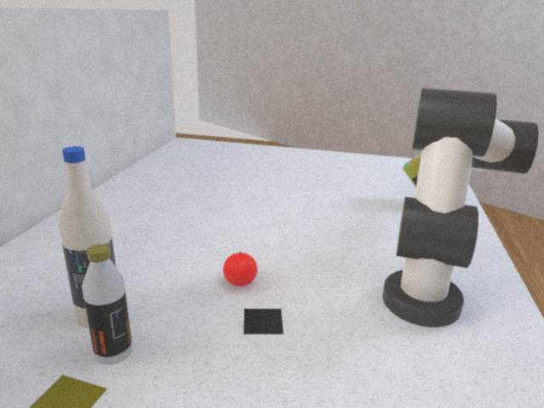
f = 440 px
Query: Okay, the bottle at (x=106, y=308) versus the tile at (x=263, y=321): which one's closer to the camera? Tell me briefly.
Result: The bottle.
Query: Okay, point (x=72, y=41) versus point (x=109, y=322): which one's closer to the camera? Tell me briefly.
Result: Point (x=109, y=322).
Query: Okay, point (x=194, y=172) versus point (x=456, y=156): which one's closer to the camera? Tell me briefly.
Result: Point (x=456, y=156).
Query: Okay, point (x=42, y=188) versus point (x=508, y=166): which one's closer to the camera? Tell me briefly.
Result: Point (x=508, y=166).
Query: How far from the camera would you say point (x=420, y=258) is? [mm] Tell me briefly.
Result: Around 754 millimeters.
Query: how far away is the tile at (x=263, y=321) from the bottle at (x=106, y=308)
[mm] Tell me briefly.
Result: About 266 millimeters.
